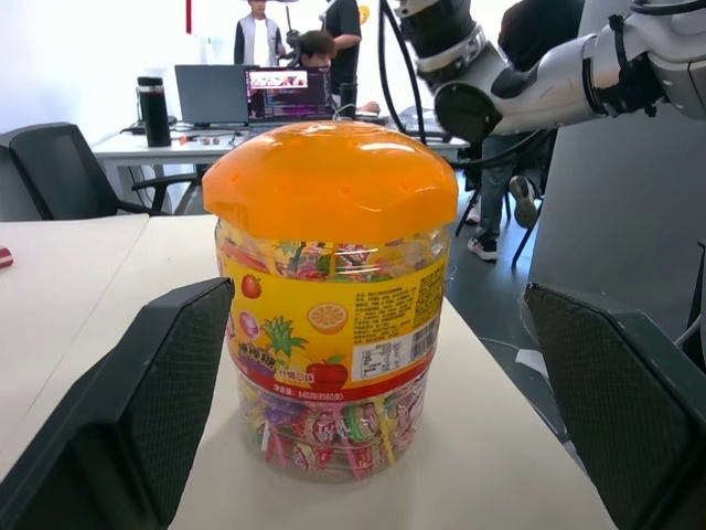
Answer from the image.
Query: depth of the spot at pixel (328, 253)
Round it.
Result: About 0.20 metres.
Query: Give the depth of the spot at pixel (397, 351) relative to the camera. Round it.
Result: About 0.22 metres.
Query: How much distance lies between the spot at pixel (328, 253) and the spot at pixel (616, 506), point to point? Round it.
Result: About 0.15 metres.
